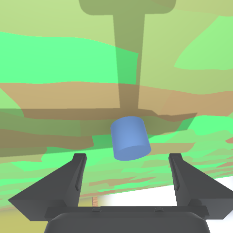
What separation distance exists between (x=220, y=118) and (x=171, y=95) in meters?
0.088

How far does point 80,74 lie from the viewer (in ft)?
0.306

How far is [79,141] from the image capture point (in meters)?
0.162

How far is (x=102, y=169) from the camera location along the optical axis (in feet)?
0.818

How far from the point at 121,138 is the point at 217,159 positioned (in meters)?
0.299

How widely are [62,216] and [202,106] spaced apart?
0.137m

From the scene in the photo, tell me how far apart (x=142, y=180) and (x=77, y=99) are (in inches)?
12.57

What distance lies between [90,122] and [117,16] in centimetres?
8.7

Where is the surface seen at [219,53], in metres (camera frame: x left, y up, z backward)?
(-0.066, 0.040, -0.091)

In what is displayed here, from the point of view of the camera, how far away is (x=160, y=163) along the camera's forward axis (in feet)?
0.891

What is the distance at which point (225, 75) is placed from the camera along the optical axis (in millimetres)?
108

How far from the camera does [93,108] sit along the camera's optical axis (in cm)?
12.1

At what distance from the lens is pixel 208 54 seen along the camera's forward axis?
91 mm

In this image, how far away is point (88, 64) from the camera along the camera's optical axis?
88 mm

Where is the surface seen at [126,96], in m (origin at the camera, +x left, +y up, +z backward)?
(-0.008, 0.015, -0.114)

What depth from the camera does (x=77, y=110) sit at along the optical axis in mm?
121

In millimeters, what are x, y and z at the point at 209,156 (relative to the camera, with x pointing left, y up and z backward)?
(-182, -78, -283)
